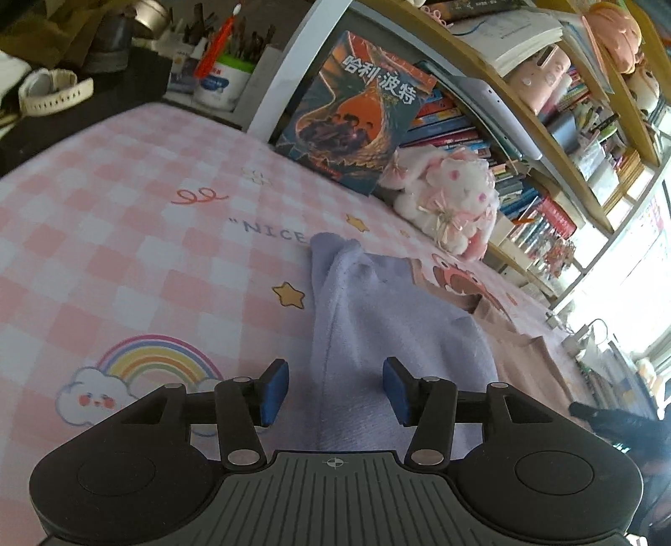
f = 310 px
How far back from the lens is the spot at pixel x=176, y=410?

7.4 cm

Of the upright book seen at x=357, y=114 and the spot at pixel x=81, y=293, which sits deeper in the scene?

the upright book seen at x=357, y=114

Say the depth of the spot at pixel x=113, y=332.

12.8 cm

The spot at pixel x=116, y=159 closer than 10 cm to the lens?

no

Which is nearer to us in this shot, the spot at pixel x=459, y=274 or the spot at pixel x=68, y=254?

the spot at pixel x=68, y=254

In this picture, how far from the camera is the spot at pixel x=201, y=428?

12.3 cm

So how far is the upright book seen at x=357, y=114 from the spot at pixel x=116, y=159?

34.0 cm

